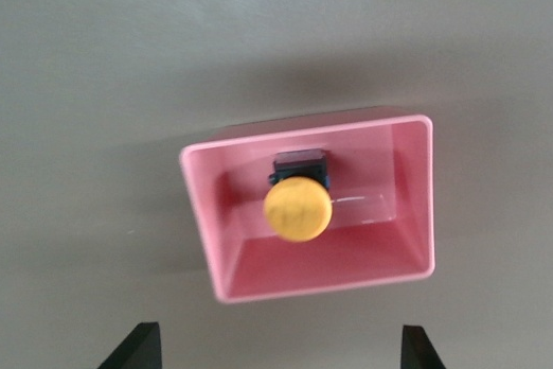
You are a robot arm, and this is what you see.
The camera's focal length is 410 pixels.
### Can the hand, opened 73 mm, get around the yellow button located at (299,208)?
yes

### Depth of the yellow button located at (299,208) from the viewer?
Somewhere near 236 mm.

